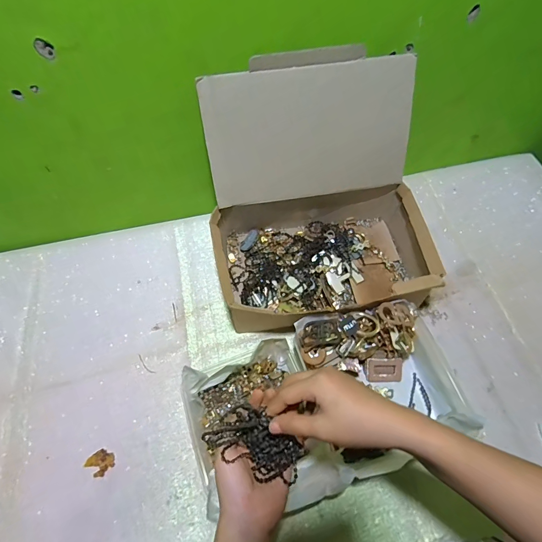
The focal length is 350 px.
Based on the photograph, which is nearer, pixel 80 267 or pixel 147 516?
pixel 147 516

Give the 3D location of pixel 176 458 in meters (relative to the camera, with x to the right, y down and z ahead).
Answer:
(-0.135, 0.267, 0.497)

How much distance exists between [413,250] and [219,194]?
337 millimetres

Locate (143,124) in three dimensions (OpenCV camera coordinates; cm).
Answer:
(-18.5, -21.2, 50.4)

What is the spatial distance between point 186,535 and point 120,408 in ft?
0.637

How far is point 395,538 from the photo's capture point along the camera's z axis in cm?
44.4

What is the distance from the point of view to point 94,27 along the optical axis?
412 millimetres

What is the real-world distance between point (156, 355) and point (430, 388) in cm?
43.1

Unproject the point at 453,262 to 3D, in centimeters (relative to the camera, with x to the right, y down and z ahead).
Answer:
(33.2, -1.5, 63.2)

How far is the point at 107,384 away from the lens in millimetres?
542

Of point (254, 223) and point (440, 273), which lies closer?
point (440, 273)

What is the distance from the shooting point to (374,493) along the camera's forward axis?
0.478 m

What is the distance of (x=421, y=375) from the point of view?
1.748ft

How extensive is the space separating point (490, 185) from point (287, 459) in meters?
0.665

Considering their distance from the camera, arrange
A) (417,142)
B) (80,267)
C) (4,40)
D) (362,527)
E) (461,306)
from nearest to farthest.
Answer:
1. (4,40)
2. (362,527)
3. (461,306)
4. (80,267)
5. (417,142)

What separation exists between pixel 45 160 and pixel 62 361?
0.317m

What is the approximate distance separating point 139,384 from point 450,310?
52.2 centimetres

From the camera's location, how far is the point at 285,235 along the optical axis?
668mm

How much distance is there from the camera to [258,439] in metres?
0.358

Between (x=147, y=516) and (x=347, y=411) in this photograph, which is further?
(x=147, y=516)

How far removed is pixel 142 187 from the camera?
1.981ft

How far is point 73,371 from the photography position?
1.819ft

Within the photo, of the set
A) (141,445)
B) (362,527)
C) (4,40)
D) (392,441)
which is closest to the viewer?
(392,441)
